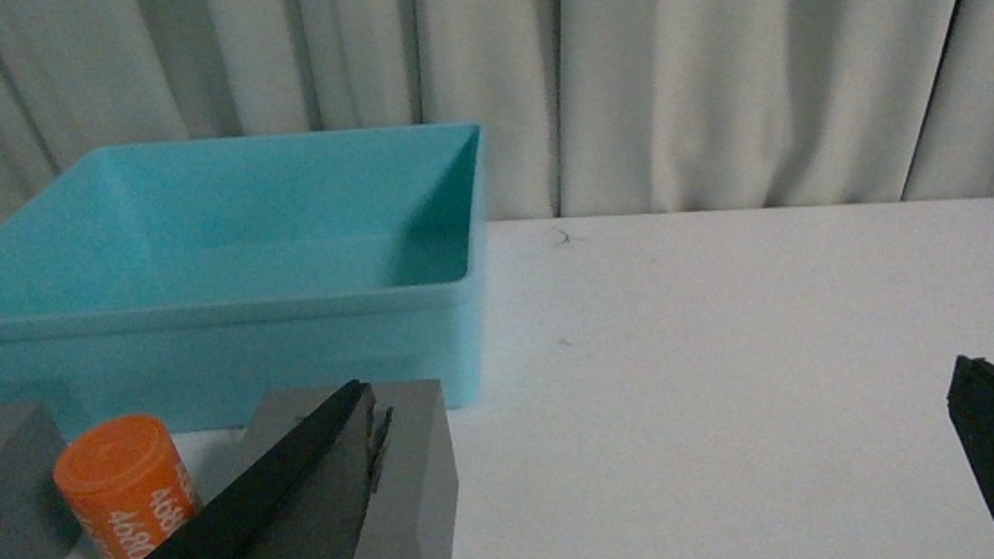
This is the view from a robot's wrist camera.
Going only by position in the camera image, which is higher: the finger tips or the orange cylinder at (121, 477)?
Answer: the finger tips
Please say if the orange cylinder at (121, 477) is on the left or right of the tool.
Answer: left
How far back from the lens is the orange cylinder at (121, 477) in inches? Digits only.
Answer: 12.2
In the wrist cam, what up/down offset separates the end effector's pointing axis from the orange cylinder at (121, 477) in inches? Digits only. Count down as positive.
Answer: 7.2
